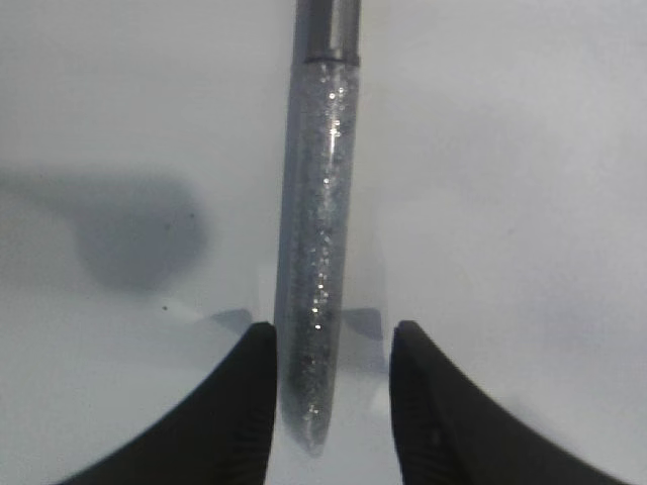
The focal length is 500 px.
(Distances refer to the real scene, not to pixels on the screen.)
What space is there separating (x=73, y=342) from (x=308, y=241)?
73mm

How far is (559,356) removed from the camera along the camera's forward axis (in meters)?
0.133

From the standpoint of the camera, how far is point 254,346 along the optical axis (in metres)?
0.103

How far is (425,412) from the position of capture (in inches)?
3.40

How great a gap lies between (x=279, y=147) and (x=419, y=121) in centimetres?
3.7

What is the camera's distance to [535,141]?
129mm

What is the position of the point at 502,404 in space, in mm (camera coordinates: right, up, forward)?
(48, -48, 135)

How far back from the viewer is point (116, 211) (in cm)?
13.6

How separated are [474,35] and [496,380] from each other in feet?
0.297

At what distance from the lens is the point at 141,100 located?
133mm

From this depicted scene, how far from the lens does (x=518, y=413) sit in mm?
135

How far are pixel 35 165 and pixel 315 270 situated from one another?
81 mm

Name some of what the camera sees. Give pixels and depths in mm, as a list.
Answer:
- silver glitter glue pen [321, 244]: 127 mm

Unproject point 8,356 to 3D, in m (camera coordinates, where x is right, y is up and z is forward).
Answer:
(-0.089, -0.037, 0.141)

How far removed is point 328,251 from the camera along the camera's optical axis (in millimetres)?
128

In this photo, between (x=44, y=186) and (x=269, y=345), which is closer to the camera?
(x=269, y=345)

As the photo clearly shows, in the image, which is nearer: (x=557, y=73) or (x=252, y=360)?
(x=252, y=360)
